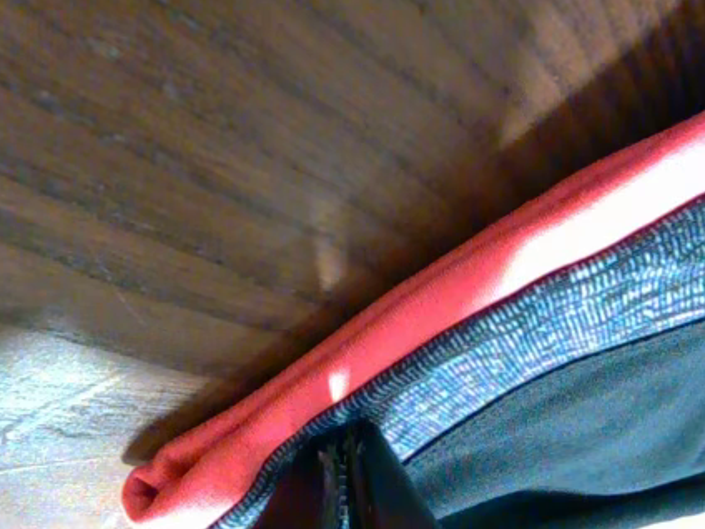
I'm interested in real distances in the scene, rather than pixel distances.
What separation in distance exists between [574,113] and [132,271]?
0.060 metres

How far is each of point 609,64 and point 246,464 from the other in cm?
7.5

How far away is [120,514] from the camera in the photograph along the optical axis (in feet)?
0.301

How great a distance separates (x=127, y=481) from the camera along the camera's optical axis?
83 mm

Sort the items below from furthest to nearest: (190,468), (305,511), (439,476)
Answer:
(439,476) > (190,468) > (305,511)

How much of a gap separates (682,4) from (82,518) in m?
0.116

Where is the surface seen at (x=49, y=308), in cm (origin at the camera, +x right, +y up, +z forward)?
(-3.3, -0.5, 5.8)

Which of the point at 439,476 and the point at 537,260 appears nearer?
the point at 537,260

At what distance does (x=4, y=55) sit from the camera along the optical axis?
0.135 feet

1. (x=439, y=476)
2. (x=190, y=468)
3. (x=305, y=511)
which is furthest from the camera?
(x=439, y=476)

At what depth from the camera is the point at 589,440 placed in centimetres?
15.1

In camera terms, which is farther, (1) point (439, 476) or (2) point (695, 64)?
(1) point (439, 476)

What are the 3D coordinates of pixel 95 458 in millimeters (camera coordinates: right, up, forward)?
(-38, -28, 79)

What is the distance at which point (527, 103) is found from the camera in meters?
0.068

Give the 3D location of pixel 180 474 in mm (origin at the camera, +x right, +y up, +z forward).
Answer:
(-27, -33, 83)

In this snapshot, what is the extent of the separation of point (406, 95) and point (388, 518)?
1.86 inches

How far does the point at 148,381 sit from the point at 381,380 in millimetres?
33

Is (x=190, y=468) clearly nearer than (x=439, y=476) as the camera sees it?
Yes

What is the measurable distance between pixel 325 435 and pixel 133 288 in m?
0.038

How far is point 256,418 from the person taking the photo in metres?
0.079

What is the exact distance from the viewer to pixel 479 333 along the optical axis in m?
0.083

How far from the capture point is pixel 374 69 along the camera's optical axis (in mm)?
56

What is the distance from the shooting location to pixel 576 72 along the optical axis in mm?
68
